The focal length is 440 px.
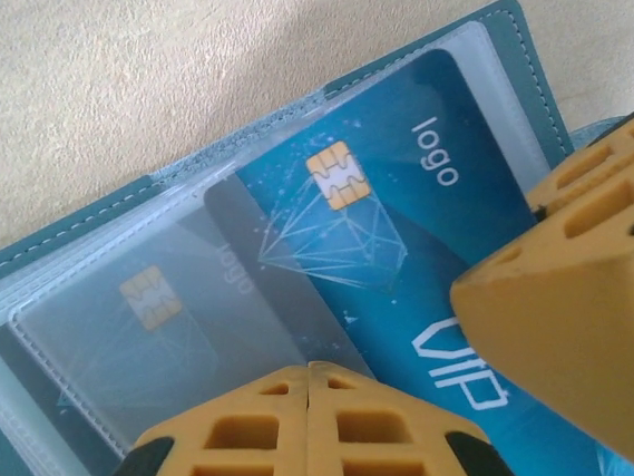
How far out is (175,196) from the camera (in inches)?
3.49

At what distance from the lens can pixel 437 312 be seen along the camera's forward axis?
9.1cm

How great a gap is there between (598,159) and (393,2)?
64 millimetres

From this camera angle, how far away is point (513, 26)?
0.112 meters

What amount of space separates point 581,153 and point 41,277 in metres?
0.108

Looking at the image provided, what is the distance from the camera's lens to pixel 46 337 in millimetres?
81

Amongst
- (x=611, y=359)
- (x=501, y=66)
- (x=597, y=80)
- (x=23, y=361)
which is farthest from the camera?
(x=597, y=80)

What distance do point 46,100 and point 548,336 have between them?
4.00 inches

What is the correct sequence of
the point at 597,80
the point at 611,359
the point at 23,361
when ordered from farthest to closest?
1. the point at 597,80
2. the point at 23,361
3. the point at 611,359

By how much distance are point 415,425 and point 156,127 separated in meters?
0.078

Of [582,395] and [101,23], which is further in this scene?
[101,23]

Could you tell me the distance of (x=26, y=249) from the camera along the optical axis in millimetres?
84

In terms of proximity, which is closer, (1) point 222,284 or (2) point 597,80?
(1) point 222,284

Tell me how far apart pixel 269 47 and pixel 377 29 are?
29 mm

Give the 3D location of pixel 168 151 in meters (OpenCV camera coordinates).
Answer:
(-0.033, -0.019, 0.095)

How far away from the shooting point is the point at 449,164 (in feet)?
0.277

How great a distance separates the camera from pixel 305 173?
3.42 inches

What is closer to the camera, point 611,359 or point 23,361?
point 611,359

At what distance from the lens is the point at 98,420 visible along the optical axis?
84 millimetres

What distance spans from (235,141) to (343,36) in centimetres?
3.9

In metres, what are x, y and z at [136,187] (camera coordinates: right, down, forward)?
(-0.039, -0.011, 0.092)

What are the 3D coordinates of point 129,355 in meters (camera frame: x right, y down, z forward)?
(-0.037, 0.023, 0.085)

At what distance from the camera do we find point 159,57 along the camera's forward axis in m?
0.094
